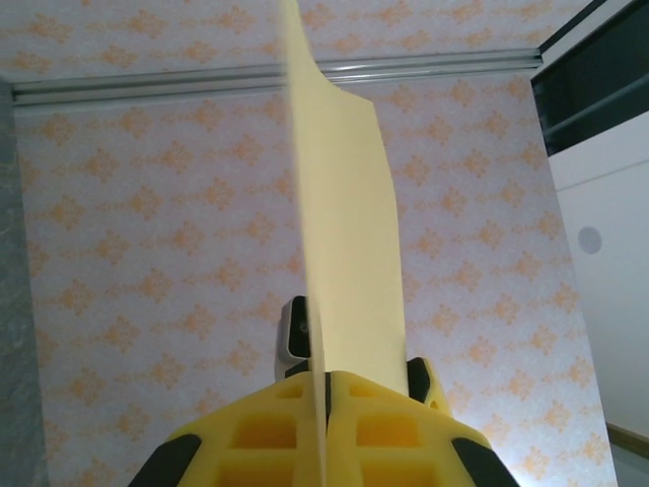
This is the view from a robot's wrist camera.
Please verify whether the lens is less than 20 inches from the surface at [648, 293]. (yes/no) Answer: no
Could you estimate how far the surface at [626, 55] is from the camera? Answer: 59.4 inches
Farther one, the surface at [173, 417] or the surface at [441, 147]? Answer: the surface at [441, 147]
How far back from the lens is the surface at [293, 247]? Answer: 27.9 inches
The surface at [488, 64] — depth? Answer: 30.6 inches
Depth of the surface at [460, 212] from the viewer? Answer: 30.0 inches
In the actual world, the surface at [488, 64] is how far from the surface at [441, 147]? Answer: 7.6 inches
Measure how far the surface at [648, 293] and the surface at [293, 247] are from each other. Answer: 50.7 inches
